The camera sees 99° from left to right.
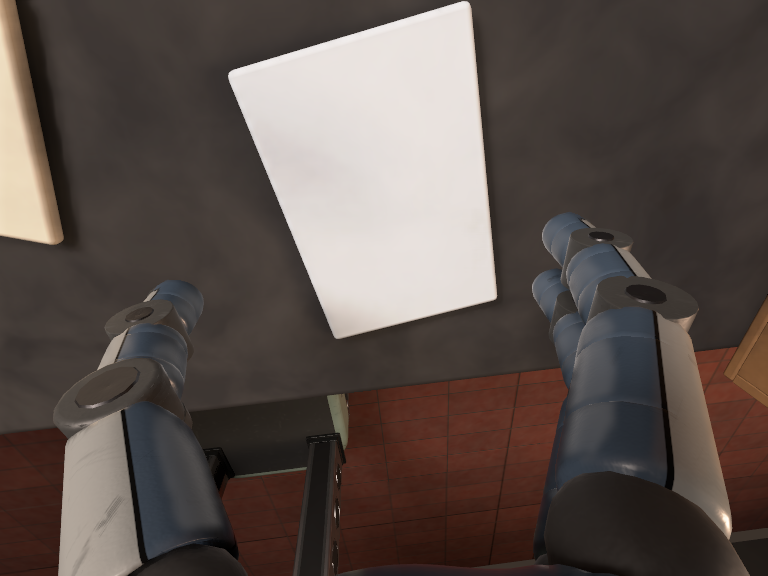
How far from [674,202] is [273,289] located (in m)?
0.226

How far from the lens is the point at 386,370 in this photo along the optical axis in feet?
0.729

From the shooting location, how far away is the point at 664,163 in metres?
0.169

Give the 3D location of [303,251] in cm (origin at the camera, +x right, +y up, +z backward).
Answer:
(-4.1, 1.9, -16.8)

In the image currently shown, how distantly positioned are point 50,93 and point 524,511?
2.282 metres

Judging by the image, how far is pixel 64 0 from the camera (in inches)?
4.81

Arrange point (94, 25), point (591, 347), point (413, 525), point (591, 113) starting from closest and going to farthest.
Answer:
point (591, 347) < point (94, 25) < point (591, 113) < point (413, 525)

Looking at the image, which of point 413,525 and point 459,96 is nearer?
point 459,96

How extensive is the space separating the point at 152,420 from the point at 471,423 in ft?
4.936

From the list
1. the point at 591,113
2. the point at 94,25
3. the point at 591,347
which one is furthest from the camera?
the point at 591,113

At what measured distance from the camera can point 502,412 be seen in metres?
1.383

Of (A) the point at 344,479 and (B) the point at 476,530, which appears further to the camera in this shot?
(B) the point at 476,530

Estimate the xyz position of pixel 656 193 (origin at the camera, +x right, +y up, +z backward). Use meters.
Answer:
(0.146, 0.051, -0.176)

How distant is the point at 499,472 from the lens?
1593 mm

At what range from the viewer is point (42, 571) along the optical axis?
5.593 feet

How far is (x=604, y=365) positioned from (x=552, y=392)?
150.6cm

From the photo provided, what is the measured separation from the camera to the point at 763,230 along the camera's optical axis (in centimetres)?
19.2

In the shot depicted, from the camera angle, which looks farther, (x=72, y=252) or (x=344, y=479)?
(x=344, y=479)

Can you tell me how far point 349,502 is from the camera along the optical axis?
5.306 ft

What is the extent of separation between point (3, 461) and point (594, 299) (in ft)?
6.829

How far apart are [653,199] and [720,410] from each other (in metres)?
1.997

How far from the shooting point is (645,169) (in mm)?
170

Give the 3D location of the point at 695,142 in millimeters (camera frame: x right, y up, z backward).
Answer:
(156, 73, -165)
